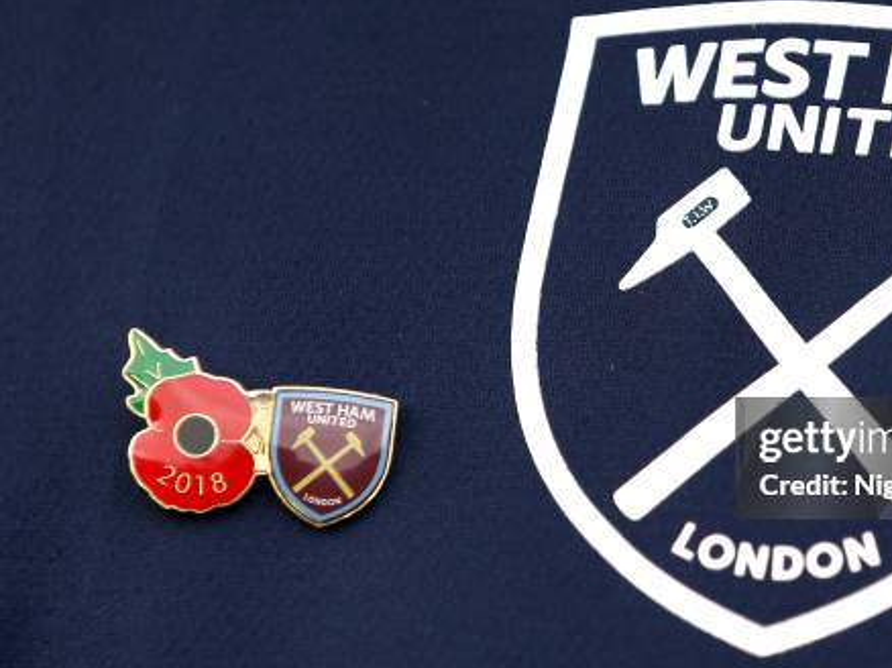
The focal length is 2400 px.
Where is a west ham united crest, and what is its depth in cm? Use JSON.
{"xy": [817, 277], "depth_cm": 30.0}
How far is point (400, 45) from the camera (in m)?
0.315
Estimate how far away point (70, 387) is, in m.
0.306
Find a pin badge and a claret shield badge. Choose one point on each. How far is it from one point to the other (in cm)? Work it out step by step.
Pin badge: at (253, 438), depth ≈ 29.6 cm
Claret shield badge: at (328, 451), depth ≈ 29.5 cm
Difference across the image ≈ 1.0 cm
Depth difference = 29.6 - 29.5 = 0.1 cm
Distance = √(difference across the image² + depth difference²) = √(1.0² + 0.1²) = 1.0 cm
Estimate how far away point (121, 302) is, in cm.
30.9
